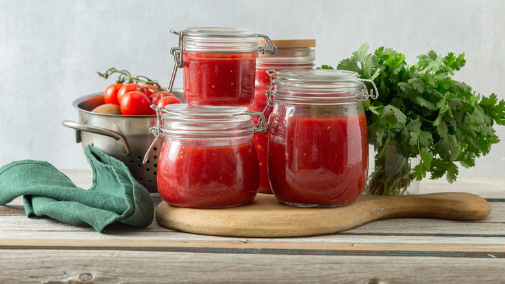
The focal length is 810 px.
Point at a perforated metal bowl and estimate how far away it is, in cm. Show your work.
Position in the image: (119, 136)
Edges: (74, 104), (157, 163)
Size in the image = √((157 - 74)² + (163 - 104)²) = 102 px
Actual size ≈ 12.8 cm
Distance = focal length · actual size / size in the image = 810 · 12.8 / 102 = 101.6 cm
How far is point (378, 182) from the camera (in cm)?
98.5
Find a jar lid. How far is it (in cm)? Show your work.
Position in the image: (206, 120)
Edges: (161, 118), (253, 122)
Size in the image = √((253 - 161)² + (122 - 118)²) = 92 px
Actual size ≈ 10.0 cm
Distance = focal length · actual size / size in the image = 810 · 10.0 / 92 = 88.0 cm
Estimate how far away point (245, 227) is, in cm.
84.9
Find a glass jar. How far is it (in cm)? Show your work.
Position in the image: (262, 85)
Edges: (258, 191), (289, 39)
Size in the image = √((289 - 258)² + (191 - 39)²) = 155 px
Actual size ≈ 18.3 cm
Distance = focal length · actual size / size in the image = 810 · 18.3 / 155 = 95.6 cm
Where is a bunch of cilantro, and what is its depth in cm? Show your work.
Position in the image: (423, 116)
Edges: (352, 54), (474, 163)
Size in the image = √((474 - 352)² + (163 - 54)²) = 164 px
Actual size ≈ 18.5 cm
Distance = focal length · actual size / size in the image = 810 · 18.5 / 164 = 91.4 cm
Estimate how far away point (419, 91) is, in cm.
89.1
